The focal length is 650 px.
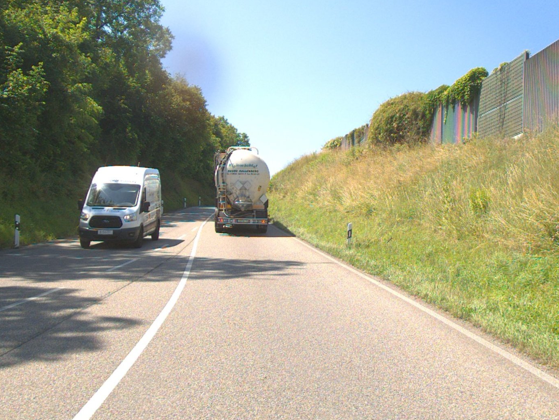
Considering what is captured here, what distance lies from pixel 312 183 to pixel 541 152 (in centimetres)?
2623

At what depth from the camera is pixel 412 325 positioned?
844 centimetres

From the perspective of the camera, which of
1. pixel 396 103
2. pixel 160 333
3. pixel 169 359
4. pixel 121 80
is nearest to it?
pixel 169 359

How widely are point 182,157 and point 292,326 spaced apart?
2670 inches

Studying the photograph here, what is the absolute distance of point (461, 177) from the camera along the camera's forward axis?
61.3ft

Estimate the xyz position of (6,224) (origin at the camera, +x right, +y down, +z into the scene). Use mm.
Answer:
(-9683, 468, 23728)

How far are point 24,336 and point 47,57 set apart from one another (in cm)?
2511

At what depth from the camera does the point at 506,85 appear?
28262 millimetres

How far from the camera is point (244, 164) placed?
95.9ft

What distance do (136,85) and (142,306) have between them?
4867 centimetres

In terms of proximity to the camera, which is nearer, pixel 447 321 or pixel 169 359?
pixel 169 359

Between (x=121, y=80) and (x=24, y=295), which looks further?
(x=121, y=80)

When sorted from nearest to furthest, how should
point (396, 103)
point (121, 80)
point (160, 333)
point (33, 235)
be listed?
1. point (160, 333)
2. point (33, 235)
3. point (396, 103)
4. point (121, 80)

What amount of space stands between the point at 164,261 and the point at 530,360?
12806 millimetres

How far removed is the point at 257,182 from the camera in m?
29.3

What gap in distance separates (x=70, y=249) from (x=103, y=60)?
66.9 feet

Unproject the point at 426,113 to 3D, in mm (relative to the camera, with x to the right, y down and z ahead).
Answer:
(8764, -5457, 38650)

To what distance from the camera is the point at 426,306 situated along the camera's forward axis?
9865mm

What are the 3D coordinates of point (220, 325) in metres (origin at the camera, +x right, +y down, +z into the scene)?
(-0.76, 1.42, 8.50)

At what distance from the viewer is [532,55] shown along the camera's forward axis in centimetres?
2572

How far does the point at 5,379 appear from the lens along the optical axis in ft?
19.8

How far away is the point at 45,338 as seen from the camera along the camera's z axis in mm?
7919

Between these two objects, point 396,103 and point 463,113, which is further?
point 396,103
